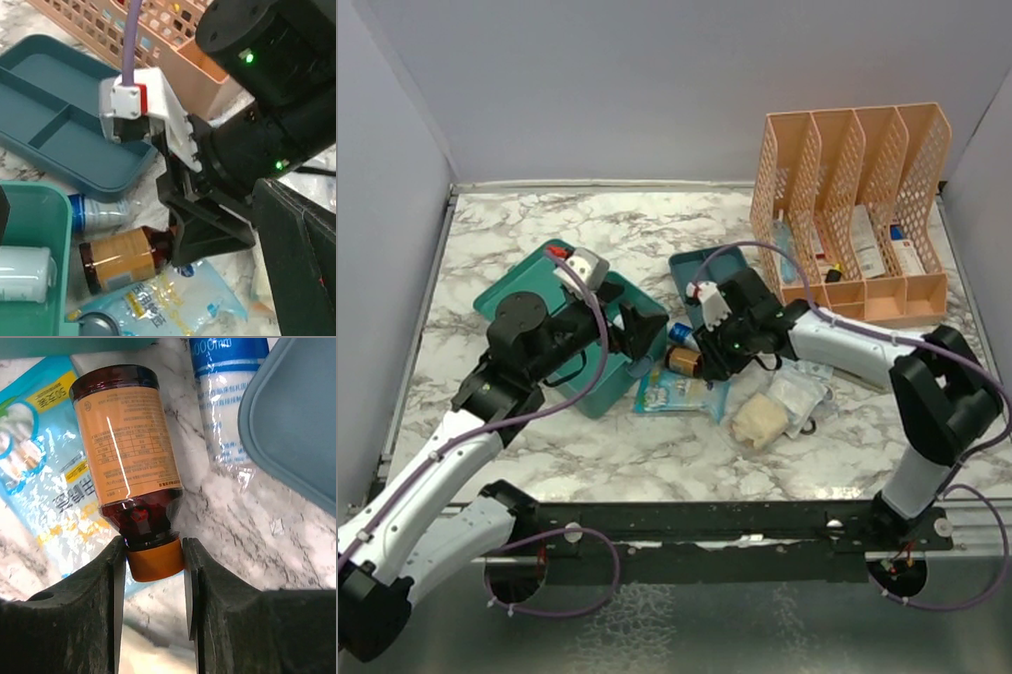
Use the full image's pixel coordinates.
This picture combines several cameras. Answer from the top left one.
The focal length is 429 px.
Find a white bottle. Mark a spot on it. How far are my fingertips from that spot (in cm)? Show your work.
Where the fingertips would meet: pixel (129, 189), depth: about 14.9 cm
White bottle: pixel (21, 273), depth: about 34.2 cm
Forward = object depth - fingertip depth = 34.2 - 14.9 = 19.3 cm
Right of the fingertips: about -9.6 cm
Down from the fingertips: about 9.1 cm
Distance = sqrt(forward^2 + right^2 + down^2) = sqrt(19.3^2 + (-9.6)^2 + 9.1^2) = 23.4 cm
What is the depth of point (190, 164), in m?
0.287
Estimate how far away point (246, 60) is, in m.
0.234
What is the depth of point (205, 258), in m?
0.404
